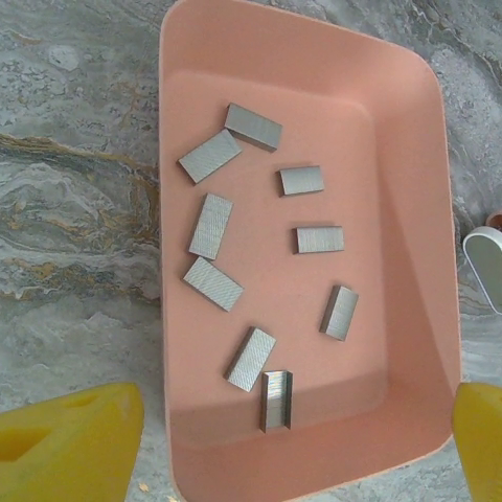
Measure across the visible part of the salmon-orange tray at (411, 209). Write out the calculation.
Real size ~ 13.1 cm
Opposite edges: (162, 252), (453, 244)
Size in the image = sqrt((453 - 162)**2 + (252 - 244)**2) = 291 px
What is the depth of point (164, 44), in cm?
14.4
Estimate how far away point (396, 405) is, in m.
0.210
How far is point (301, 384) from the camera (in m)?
0.195
